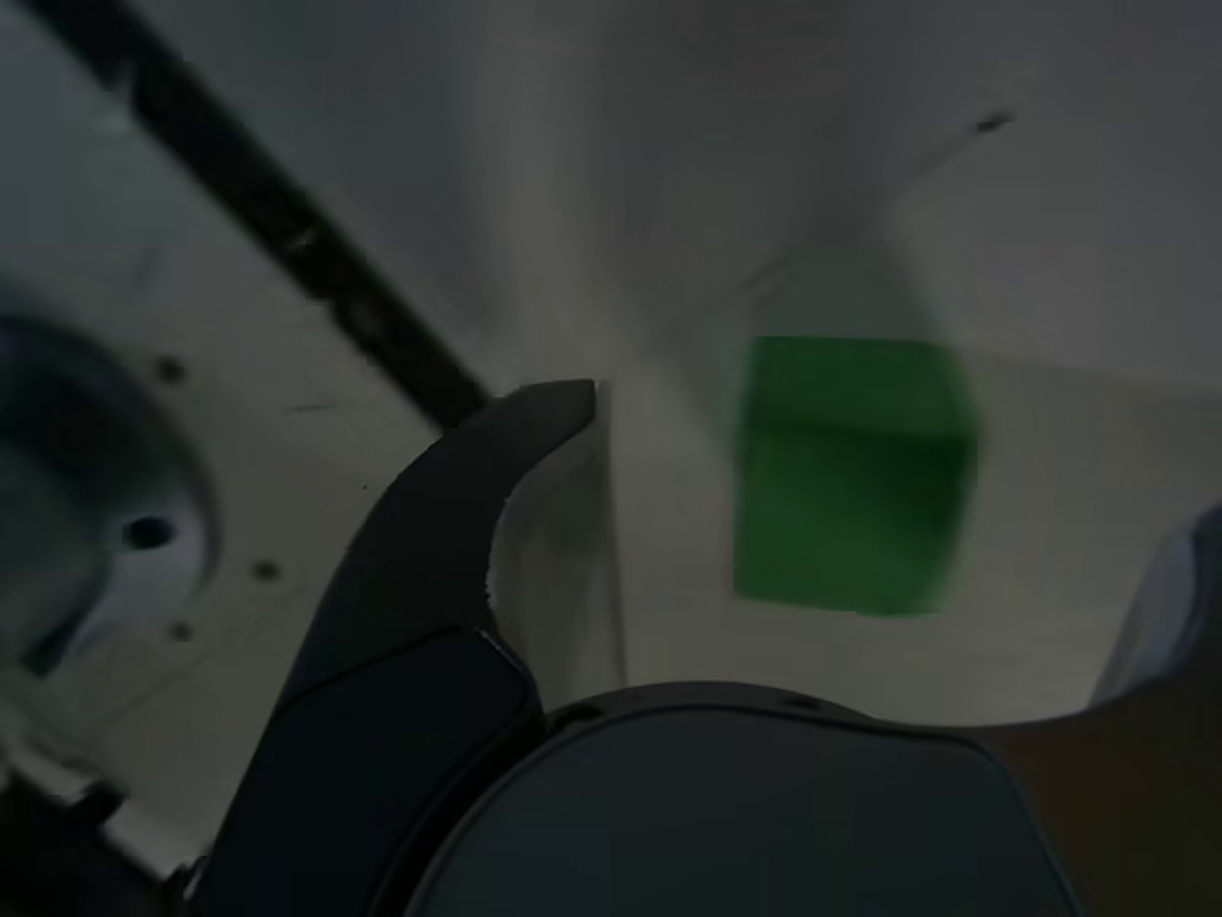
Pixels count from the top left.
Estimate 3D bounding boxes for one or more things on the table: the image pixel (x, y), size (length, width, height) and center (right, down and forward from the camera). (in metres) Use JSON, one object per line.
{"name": "green cube", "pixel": [858, 457], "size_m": [0.041, 0.039, 0.040], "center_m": [0.047, 0.001, 0.150]}

